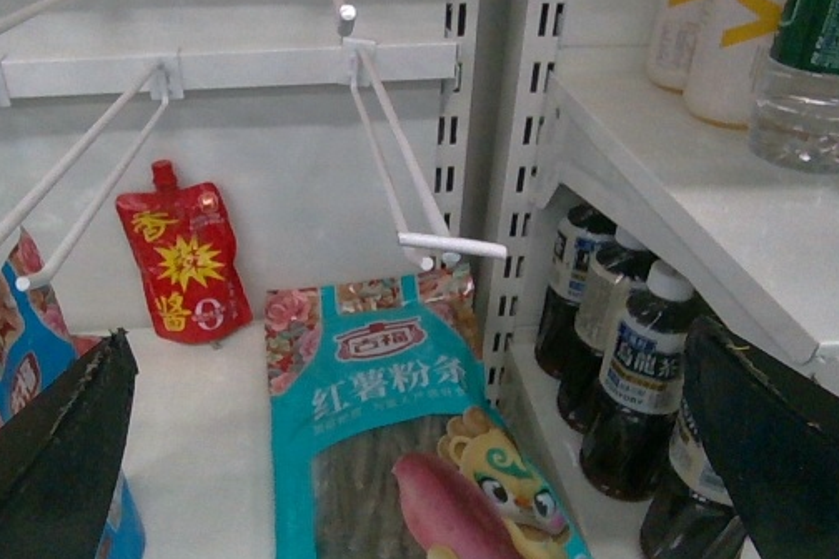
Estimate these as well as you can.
How should I move — left/right, up/down — so the gripper aims at the teal packet at x=408, y=494 in mm? Roughly is fine.
That's 33 millimetres to the right and 306 millimetres down.

Which way must you shift to be aligned with the green wrap label: left or right?
That's right.

Range to the green wrap label in mm? Roughly is fine.
About 361 millimetres from the camera.

Please estimate how far the teal packet at x=408, y=494 lies ahead of the gripper tips along its pointing axis. I need it in mm. Roughly is fine.
Roughly 205 millimetres.

